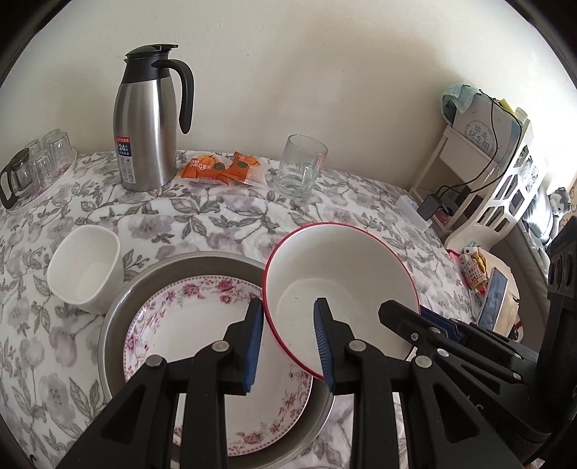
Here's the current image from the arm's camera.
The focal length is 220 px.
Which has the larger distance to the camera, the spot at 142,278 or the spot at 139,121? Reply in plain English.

The farther one is the spot at 139,121.

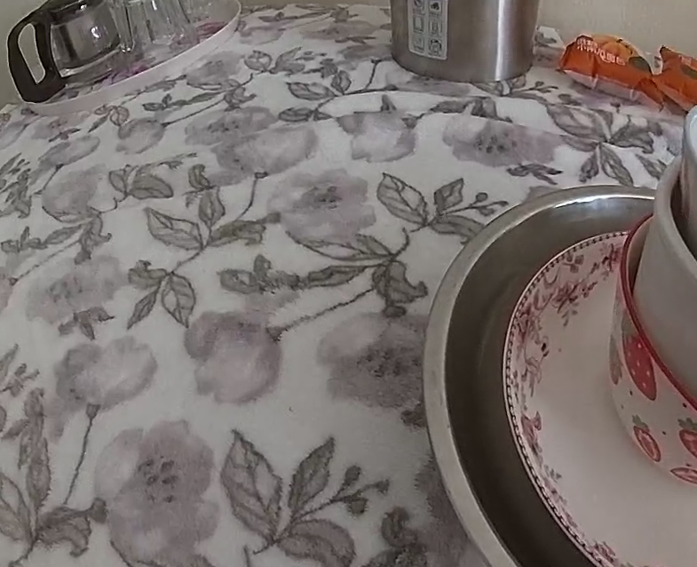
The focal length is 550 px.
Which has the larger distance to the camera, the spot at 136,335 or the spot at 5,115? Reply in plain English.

The farther one is the spot at 5,115.

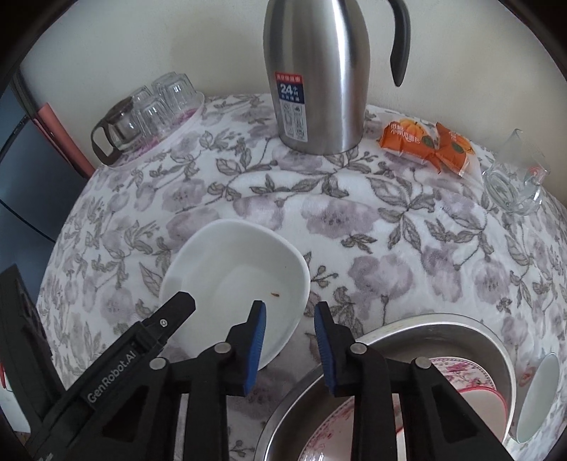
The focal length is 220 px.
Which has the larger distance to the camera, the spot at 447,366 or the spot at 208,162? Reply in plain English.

The farther one is the spot at 208,162.

